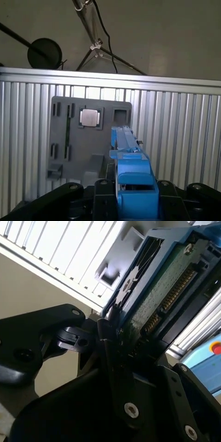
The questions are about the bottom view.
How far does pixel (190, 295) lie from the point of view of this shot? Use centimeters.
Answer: 9.1
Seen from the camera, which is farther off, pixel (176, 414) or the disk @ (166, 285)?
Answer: disk @ (166, 285)
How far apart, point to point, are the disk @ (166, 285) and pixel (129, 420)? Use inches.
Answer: 2.8
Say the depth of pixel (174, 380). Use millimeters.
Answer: 96
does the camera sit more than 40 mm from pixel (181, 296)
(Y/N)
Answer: Y
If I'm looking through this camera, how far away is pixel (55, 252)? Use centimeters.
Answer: 42.4
